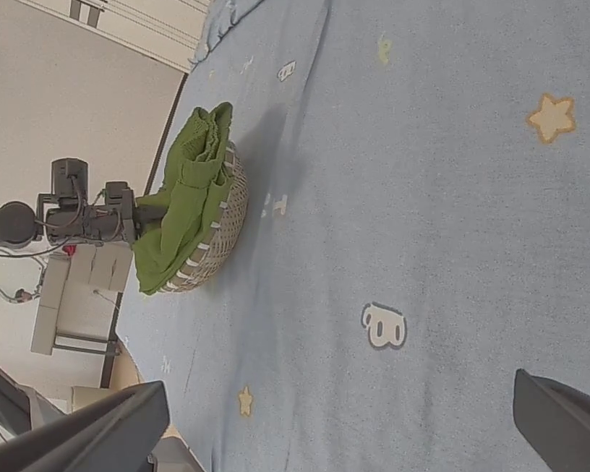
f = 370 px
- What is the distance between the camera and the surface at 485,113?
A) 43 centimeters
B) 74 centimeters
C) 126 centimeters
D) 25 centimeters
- D
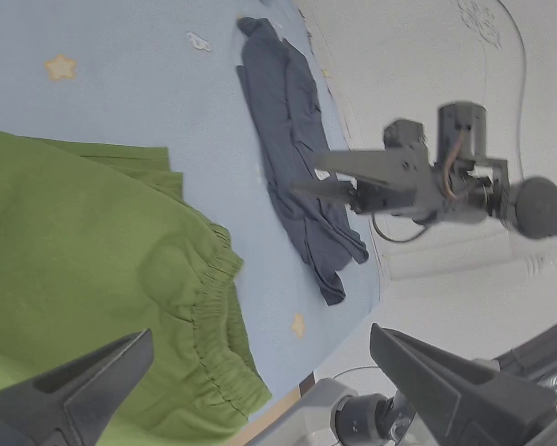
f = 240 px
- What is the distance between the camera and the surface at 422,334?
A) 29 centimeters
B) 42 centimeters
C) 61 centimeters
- C
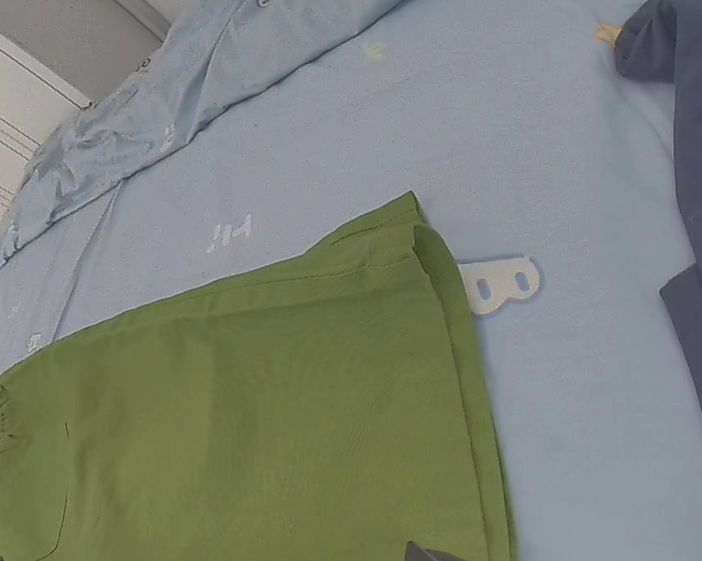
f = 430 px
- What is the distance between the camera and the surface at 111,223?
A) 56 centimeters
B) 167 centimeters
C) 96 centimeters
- A
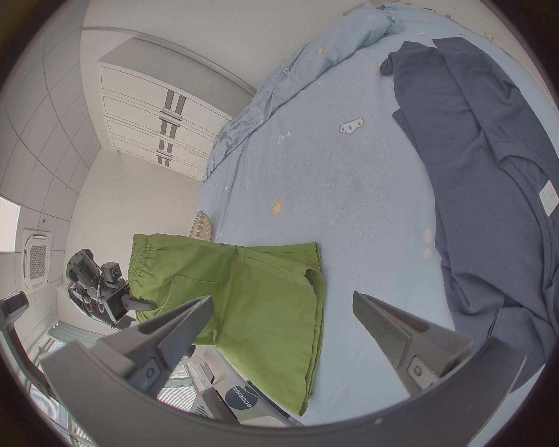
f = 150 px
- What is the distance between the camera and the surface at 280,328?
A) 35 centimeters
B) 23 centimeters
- B
